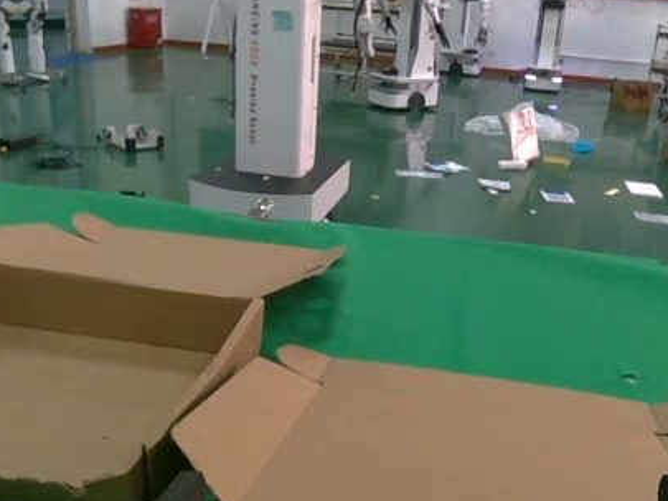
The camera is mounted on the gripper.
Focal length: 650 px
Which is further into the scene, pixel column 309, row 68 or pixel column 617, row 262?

Pixel column 309, row 68.

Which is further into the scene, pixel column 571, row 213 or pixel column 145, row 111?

Pixel column 145, row 111.

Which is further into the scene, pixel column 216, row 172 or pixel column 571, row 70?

Pixel column 571, row 70.

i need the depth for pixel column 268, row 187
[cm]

255 centimeters.

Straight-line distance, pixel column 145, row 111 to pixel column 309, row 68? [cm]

280 centimeters.

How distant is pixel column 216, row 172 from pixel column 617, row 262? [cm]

217 centimeters.

